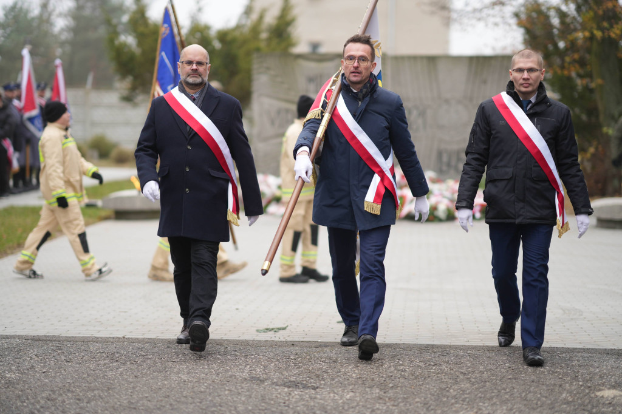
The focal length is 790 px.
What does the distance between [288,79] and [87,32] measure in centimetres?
4324

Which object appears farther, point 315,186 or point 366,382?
point 315,186

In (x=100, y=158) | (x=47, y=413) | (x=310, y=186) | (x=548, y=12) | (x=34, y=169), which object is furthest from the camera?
(x=100, y=158)

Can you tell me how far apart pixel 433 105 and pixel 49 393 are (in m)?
13.4

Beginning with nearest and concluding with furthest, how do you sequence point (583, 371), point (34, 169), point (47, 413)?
point (47, 413)
point (583, 371)
point (34, 169)

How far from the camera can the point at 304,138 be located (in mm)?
4848

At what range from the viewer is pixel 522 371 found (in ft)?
14.6

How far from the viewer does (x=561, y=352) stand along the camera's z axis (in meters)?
4.87

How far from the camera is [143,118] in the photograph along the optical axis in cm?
3834

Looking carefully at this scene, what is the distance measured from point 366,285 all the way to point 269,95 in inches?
485

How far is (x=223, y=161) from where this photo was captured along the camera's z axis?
16.6 ft

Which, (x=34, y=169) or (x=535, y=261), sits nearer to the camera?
(x=535, y=261)

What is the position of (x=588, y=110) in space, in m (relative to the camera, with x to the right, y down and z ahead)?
(5.71, -1.98, 16.20)

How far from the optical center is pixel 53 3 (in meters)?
50.6

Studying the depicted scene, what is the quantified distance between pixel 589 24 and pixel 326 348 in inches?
436

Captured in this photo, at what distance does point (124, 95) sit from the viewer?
108 feet

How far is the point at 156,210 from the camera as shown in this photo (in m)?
13.9

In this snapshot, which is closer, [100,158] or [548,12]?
[548,12]

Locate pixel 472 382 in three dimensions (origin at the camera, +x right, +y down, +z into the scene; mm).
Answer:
(865, 940, 4230)

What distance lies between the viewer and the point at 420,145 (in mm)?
16484

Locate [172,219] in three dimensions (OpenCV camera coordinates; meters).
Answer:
(-0.88, 0.08, 4.98)

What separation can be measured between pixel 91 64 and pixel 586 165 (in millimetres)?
44932

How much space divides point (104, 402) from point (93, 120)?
119 ft
